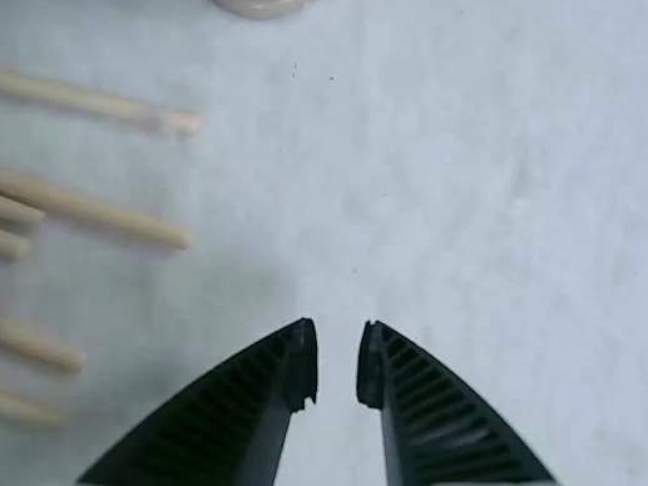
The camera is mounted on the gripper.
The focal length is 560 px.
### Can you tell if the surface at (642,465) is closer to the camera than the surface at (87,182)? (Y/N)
N

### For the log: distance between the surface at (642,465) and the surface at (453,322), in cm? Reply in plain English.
The distance from the surface at (642,465) to the surface at (453,322) is 9.1 centimeters.

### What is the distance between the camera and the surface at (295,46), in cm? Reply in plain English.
In this image, the depth of the surface at (295,46) is roughly 20.0 centimeters.

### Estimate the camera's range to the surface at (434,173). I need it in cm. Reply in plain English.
The depth of the surface at (434,173) is 20.6 centimeters.

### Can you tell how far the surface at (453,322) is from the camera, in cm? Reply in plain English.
The camera's distance to the surface at (453,322) comes out to 19.9 centimeters.

